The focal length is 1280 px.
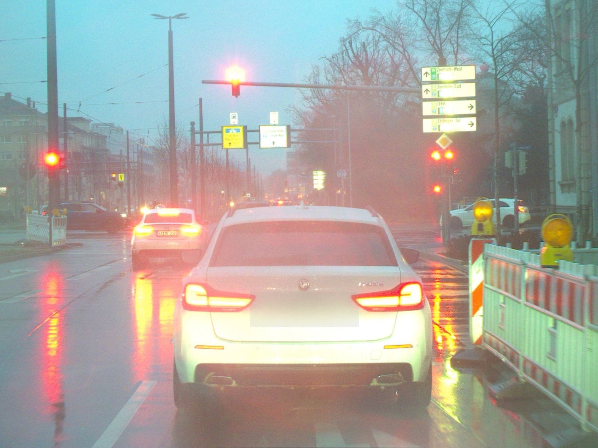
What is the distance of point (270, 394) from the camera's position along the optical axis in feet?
26.2

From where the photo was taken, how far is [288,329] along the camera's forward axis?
803 centimetres

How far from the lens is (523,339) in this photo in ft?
33.9

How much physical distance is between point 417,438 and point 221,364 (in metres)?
1.30

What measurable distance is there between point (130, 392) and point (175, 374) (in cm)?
31

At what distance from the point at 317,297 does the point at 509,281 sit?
3830 mm

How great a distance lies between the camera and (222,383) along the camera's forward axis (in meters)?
7.96

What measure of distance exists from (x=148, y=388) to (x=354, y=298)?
1395 millimetres

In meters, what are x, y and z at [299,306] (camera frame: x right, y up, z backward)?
(0.01, -0.51, -8.02)

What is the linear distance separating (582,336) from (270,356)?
2.00 m

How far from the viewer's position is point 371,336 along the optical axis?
8007 millimetres

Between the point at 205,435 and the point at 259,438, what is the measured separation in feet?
1.10

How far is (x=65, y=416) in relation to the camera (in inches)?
312

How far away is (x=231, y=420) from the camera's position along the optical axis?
7948 millimetres

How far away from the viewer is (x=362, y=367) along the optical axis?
26.1 feet

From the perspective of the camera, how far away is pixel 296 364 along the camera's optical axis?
26.0ft

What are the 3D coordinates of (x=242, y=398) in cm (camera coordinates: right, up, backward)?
(-35, -107, -793)

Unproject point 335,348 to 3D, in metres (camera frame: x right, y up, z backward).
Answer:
(0.22, -0.77, -8.01)
